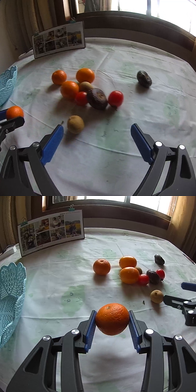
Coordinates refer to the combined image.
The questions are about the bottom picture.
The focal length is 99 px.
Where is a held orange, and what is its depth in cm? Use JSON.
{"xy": [112, 319], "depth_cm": 9.8}
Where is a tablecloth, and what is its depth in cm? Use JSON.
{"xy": [64, 282], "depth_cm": 19.8}
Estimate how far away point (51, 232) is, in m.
0.298
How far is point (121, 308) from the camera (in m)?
0.107
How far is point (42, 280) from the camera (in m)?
0.193
